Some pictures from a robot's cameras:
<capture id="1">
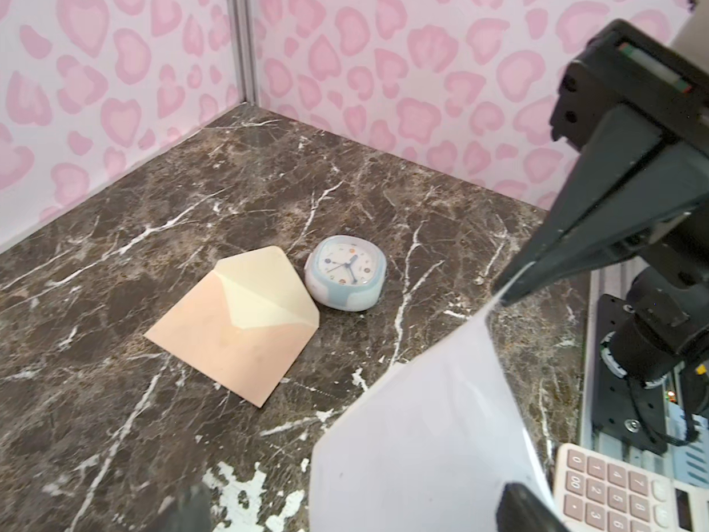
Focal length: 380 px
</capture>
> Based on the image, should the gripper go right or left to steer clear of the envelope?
right
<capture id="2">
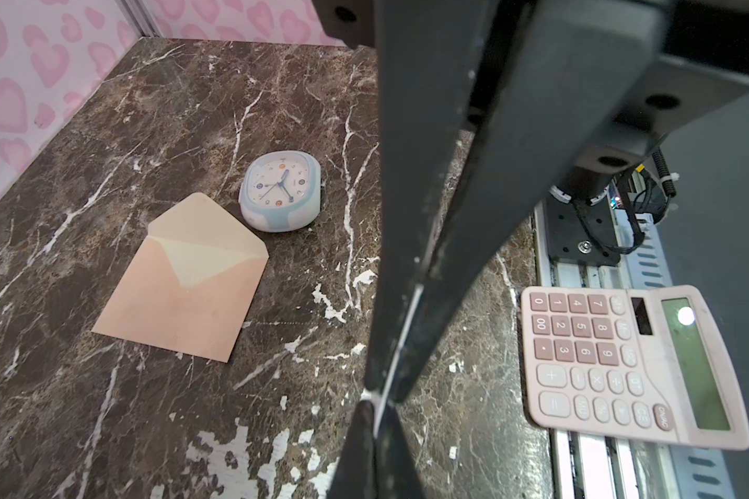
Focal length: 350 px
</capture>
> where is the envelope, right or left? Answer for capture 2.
left
